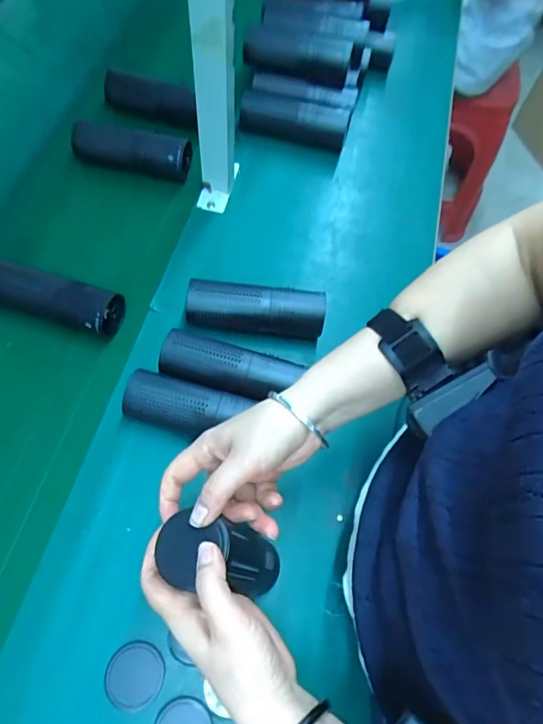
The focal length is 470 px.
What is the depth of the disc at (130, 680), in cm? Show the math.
Opposite edges: (134, 641), (134, 711)
True size ≈ 6.4 cm
Apparent size = 711 − 641 = 70 px
Depth = focal length × true size / apparent size = 470 × 6.4 / 70 = 43.0 cm
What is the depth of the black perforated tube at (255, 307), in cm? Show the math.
Opposite edges: (185, 302), (324, 318)
True size ≈ 16.9 cm
Apparent size = √((324 − 185)² + (318 − 302)²) = 140 px
Depth = focal length × true size / apparent size = 470 × 16.9 / 140 = 56.7 cm
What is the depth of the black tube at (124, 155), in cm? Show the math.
Opposite edges: (70, 138), (191, 163)
True size ≈ 17.7 cm
Apparent size = √((191 − 70)² + (163 − 138)²) = 124 px
Depth = focal length × true size / apparent size = 470 × 17.7 / 124 = 67.1 cm
